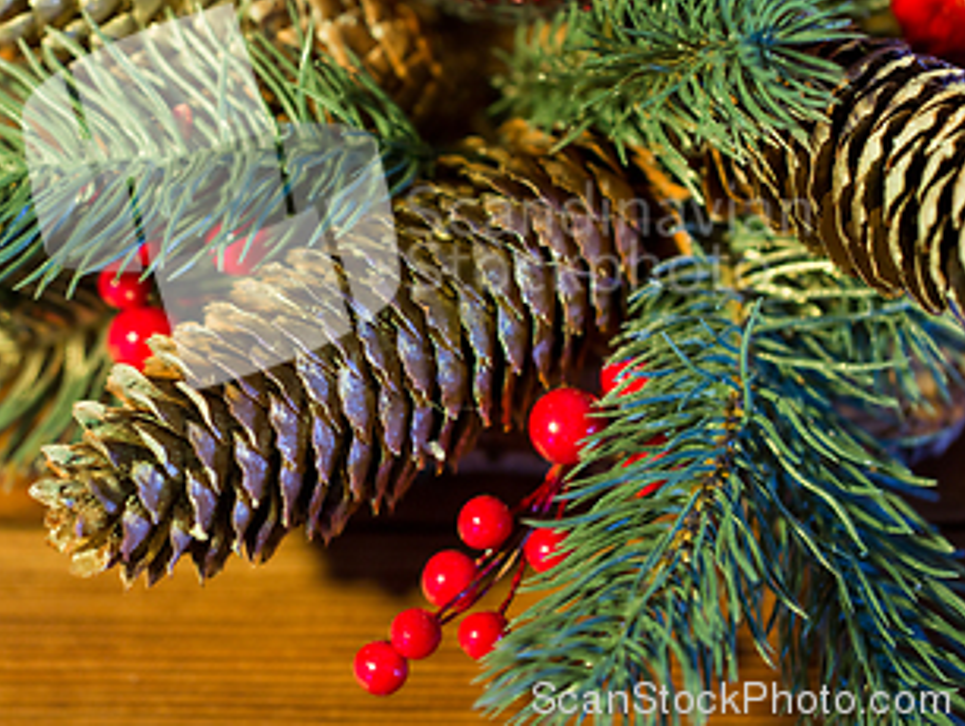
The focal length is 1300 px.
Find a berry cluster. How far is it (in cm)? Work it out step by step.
Pixel: (490, 550)
Edges: (383, 696), (616, 367)
Span in the image = sqrt((616 - 383)^2 + (696 - 367)^2) = 403 px
Physical span: about 6.5 cm
Depth = focal length * physical span / span in the image = 1300 * 6.5 / 403 = 21.0 cm
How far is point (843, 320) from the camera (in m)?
0.209
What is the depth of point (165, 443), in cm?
18.6
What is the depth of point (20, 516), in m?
0.252
